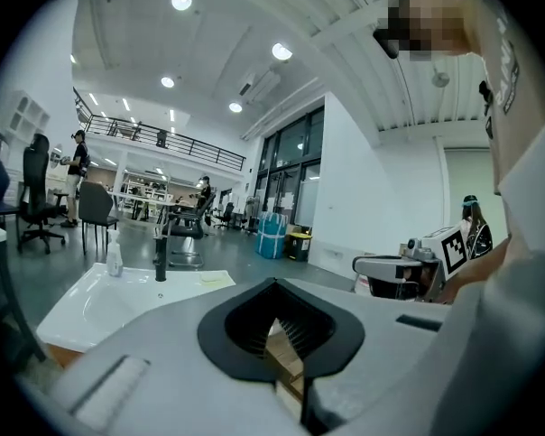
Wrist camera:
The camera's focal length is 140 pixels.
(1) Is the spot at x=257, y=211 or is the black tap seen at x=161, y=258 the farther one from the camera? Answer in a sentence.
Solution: Of the spot at x=257, y=211 and the black tap seen at x=161, y=258, the one farther from the camera is the spot at x=257, y=211.
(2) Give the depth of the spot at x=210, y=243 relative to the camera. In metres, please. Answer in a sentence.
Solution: The distance between the camera and the spot at x=210, y=243 comes out to 3.07 m.
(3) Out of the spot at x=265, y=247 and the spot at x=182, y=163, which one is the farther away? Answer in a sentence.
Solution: Of the two, the spot at x=265, y=247 and the spot at x=182, y=163, the farther is the spot at x=182, y=163.
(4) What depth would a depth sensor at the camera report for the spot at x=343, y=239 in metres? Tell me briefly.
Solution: The spot at x=343, y=239 sits 2.43 m from the camera.
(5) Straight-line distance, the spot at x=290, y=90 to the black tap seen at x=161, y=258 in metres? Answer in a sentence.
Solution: The 3D distance between the spot at x=290, y=90 and the black tap seen at x=161, y=258 comes to 6.16 m.
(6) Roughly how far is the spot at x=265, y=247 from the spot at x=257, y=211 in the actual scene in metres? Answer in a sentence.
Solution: A straight line from the spot at x=265, y=247 to the spot at x=257, y=211 would be 3.12 m long.
